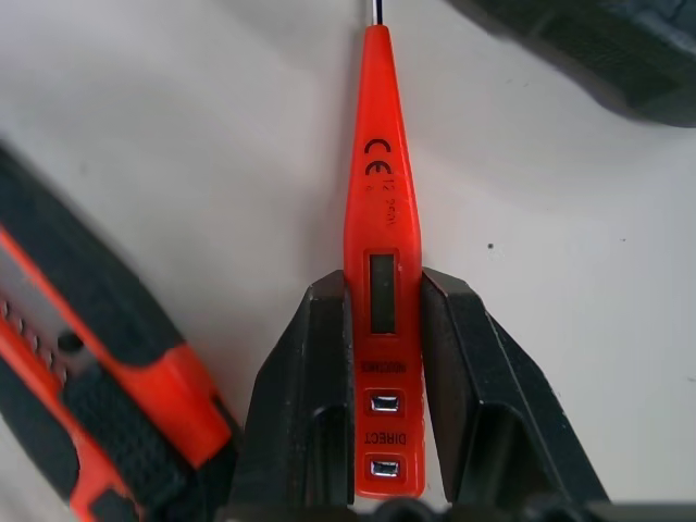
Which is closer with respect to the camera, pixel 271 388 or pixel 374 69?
pixel 271 388

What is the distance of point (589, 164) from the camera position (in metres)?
0.097

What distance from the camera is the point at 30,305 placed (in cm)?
9.4

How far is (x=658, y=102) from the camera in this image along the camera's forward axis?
8.8 centimetres

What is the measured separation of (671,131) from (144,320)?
126 mm

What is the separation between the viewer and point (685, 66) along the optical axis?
7.7 centimetres

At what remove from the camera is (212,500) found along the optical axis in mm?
89

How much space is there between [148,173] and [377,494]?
0.092 meters

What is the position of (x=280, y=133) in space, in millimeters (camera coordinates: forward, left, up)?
(101, 16, 30)

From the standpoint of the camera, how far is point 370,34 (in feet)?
0.304

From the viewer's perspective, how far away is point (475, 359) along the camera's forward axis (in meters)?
0.067

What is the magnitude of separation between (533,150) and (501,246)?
2.3 cm

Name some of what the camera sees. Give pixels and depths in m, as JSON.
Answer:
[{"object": "orange-and-black utility knife", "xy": [99, 401], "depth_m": 0.089}, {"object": "slim orange tester screwdriver", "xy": [375, 162], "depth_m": 0.090}]

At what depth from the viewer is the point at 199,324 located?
0.104 m

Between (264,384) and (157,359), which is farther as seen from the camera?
(157,359)

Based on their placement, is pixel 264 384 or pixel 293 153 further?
pixel 293 153

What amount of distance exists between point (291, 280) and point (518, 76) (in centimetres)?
7.0

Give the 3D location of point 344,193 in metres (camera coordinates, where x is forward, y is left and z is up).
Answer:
(0.101, 0.000, 0.016)
